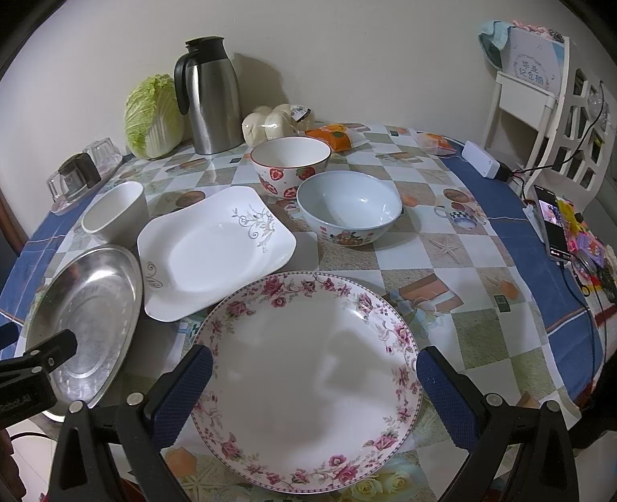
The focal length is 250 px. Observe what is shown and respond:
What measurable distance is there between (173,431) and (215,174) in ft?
1.38

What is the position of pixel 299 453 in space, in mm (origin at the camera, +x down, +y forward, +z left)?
(144, 132, 7)

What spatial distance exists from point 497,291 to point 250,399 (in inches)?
11.66

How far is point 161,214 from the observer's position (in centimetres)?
33.9

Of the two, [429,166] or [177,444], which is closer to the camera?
[177,444]

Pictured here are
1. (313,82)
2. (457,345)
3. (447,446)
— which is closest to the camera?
(447,446)

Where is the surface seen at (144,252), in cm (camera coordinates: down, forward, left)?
(-0.3, 24.9, 19.8)

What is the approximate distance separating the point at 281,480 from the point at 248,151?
529mm

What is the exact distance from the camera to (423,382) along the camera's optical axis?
3.54 inches

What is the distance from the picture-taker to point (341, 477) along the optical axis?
0.11 m

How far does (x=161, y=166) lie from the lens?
1.545ft

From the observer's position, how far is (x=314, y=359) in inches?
7.42

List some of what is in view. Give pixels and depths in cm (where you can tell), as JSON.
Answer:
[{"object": "square white plate", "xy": [216, 248], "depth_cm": 27.6}, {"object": "pale blue bowl", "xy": [350, 208], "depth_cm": 30.3}, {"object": "strawberry bowl", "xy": [290, 162]}, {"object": "floral plate", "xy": [308, 381], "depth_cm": 17.7}]

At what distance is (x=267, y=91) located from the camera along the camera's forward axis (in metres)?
0.53

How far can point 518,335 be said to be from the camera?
19.2 cm

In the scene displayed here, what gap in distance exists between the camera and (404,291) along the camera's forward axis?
24.0cm

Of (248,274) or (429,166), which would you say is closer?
(248,274)

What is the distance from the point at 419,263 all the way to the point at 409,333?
0.381ft
